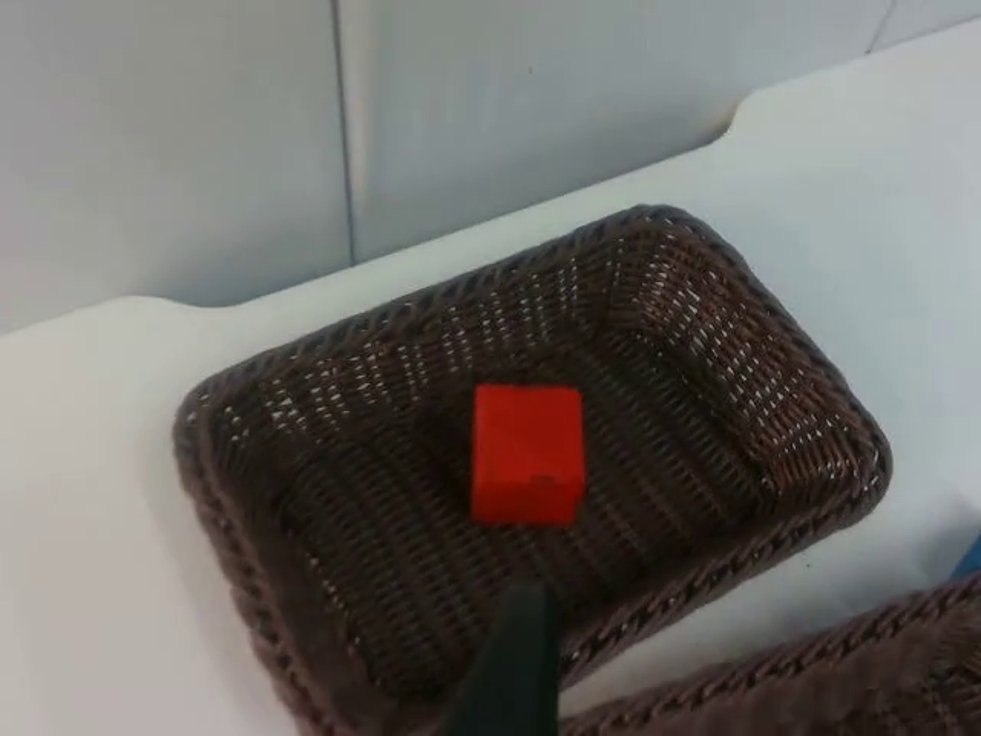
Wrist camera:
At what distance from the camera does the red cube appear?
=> 415 mm
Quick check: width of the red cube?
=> 48 mm
